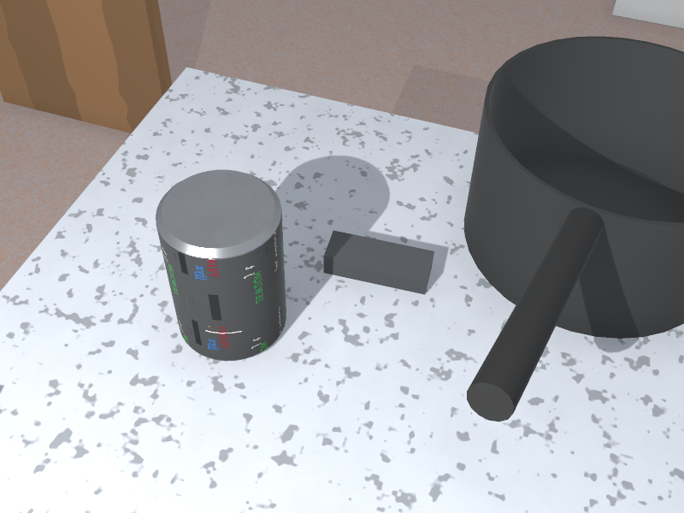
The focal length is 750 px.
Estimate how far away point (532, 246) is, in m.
0.494
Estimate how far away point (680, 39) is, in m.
2.464
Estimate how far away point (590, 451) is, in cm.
46.6
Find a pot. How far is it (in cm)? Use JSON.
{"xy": [594, 154], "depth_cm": 64.4}
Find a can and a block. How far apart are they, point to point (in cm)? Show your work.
Can: pixel (225, 262), depth ≈ 42.6 cm
Block: pixel (378, 262), depth ≈ 54.0 cm
Offset in the image plane ≈ 9.2 cm
Depth offset = 54.0 − 42.6 = 11.4 cm
Total distance = √(offset in the image plane² + depth offset²) = √(9.2² + 11.4²) = 14.6 cm
